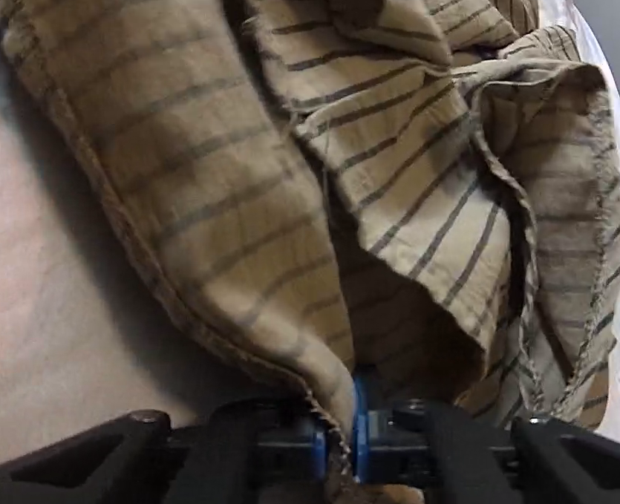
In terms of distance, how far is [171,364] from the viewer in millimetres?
108

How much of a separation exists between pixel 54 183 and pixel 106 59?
0.027 m

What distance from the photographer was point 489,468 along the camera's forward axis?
7.2 cm

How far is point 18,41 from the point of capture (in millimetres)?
86

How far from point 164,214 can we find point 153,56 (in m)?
0.029

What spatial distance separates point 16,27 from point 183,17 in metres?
0.032

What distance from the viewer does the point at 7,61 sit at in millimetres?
96

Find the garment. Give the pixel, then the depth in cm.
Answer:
(220, 78), 9.5 cm

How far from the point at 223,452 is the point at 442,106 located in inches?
3.86

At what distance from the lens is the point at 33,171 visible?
9.6 cm

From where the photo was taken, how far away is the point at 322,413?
0.095 meters

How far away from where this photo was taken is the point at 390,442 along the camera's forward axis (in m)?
0.089

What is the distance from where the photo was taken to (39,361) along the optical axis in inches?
3.44

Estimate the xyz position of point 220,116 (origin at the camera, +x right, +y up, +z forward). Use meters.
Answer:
(-0.016, 0.024, 0.094)

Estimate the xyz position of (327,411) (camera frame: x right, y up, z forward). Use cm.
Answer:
(0.3, -2.8, 9.4)

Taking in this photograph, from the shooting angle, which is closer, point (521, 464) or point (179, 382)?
point (521, 464)
